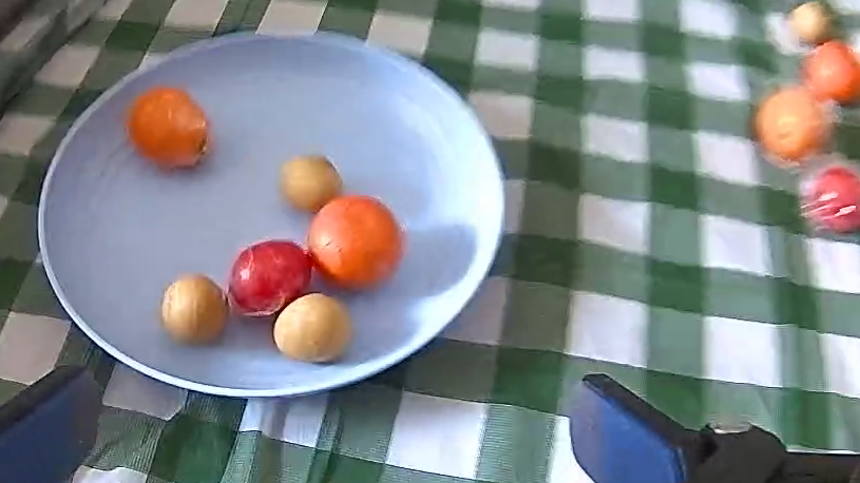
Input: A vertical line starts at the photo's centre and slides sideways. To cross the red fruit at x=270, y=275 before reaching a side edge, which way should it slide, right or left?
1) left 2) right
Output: 1
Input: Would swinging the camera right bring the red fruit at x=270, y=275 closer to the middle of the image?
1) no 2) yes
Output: 1
